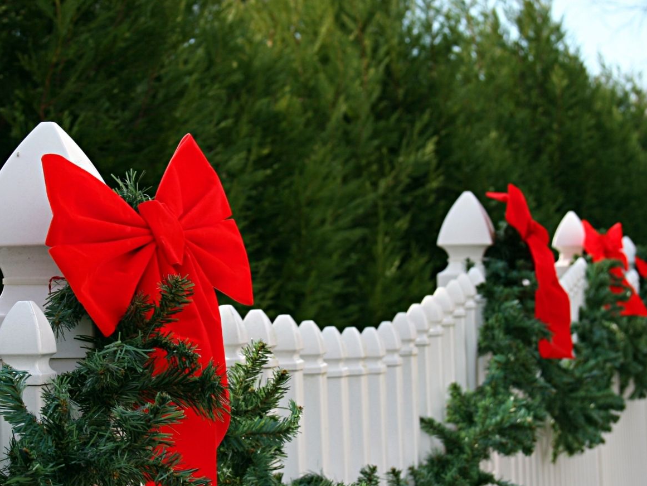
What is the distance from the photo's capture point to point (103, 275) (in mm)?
1696

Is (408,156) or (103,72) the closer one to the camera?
(103,72)

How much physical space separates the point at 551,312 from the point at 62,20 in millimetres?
2373

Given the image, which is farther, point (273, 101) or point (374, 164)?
point (374, 164)

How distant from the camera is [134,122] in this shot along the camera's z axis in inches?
171

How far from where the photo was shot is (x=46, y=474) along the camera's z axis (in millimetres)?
1488

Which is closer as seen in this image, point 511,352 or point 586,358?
point 511,352

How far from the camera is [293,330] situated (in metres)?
2.44

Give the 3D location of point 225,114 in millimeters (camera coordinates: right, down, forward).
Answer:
(-532, -701, 5366)

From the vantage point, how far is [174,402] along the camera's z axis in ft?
5.76

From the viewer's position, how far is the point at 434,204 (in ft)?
24.9

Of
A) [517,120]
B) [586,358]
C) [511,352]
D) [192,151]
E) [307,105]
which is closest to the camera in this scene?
[192,151]

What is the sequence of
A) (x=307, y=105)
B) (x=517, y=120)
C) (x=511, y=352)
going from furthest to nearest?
(x=517, y=120) → (x=307, y=105) → (x=511, y=352)

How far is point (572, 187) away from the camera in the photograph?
11757 mm

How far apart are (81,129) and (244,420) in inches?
85.5

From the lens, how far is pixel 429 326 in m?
3.47

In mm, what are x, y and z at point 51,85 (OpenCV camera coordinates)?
(-1105, -641, 3980)

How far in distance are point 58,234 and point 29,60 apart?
2504 mm

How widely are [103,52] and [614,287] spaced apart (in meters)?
3.49

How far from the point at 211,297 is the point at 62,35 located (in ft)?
7.34

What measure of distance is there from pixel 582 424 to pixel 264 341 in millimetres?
2628

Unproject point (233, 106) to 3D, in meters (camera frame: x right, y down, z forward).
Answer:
(-0.48, -0.73, 5.27)

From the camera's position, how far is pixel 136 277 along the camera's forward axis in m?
1.76
